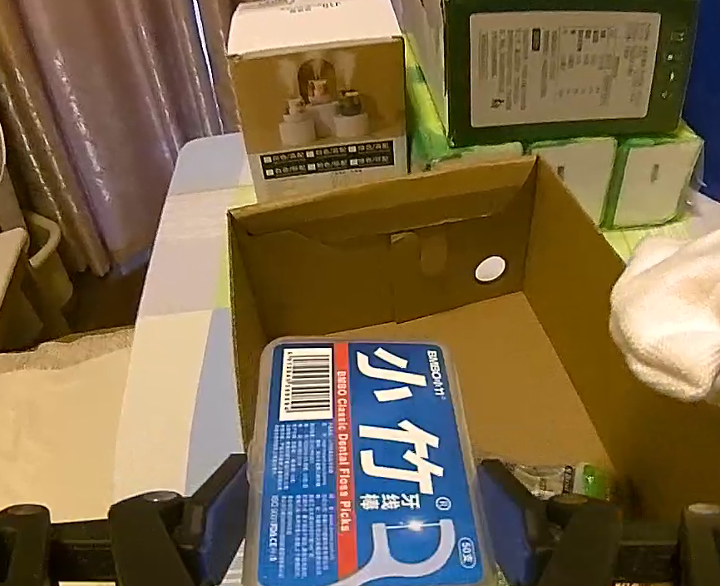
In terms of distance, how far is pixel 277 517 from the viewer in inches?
4.89

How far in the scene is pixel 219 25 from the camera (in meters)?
1.311

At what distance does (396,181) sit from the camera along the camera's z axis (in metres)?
0.385

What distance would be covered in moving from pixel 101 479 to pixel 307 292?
44.4 centimetres

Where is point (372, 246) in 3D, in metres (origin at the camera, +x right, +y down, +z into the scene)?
(0.009, -0.031, 0.417)

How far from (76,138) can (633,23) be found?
1.432 m

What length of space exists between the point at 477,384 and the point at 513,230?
112 millimetres

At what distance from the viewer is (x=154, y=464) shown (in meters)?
0.401

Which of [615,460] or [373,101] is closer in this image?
[615,460]

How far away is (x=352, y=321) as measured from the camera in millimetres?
463

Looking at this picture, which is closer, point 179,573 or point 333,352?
point 179,573

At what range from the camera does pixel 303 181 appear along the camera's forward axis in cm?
51.2

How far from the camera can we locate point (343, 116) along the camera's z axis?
47.3 cm

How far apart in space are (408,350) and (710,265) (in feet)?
0.318

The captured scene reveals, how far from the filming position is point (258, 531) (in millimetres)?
122

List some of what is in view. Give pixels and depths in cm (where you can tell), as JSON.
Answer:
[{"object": "floss-pick case", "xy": [372, 486], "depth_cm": 13.1}, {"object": "cardboard box", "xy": [583, 324], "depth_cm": 38.3}, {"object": "wrapped snacks", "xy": [559, 482]}]

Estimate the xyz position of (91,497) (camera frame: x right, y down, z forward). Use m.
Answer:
(-0.329, 0.246, 0.676)

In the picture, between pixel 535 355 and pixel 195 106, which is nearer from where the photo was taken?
pixel 535 355
